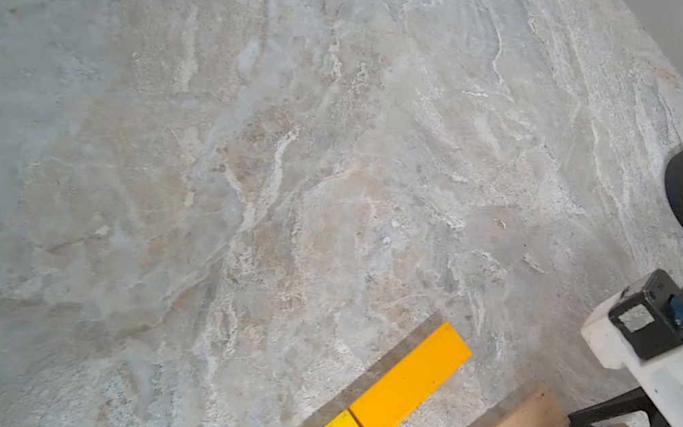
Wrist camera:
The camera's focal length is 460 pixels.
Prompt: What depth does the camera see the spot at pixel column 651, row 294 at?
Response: 20.5 cm

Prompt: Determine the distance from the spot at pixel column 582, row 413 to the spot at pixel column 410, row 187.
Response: 20.7 cm

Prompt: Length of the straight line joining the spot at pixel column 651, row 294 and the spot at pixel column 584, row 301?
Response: 15.0 cm

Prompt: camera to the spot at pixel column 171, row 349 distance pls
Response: 28.9 cm

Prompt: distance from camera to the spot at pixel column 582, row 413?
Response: 28.1 cm

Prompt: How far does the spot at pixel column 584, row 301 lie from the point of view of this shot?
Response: 34.5 cm

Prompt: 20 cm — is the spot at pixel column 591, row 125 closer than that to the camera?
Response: No

